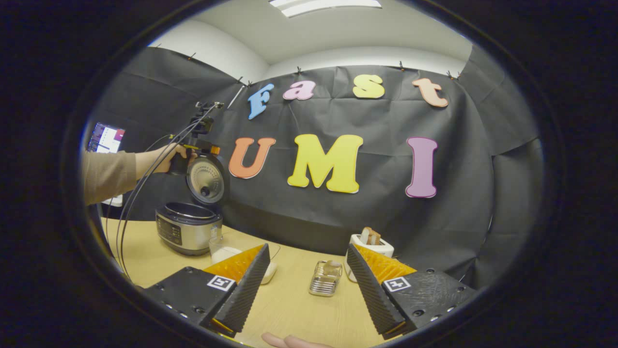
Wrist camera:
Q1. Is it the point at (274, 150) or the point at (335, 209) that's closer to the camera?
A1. point at (335, 209)

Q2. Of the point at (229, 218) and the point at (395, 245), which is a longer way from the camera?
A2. point at (229, 218)

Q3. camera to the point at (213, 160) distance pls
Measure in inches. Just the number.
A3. 19.5

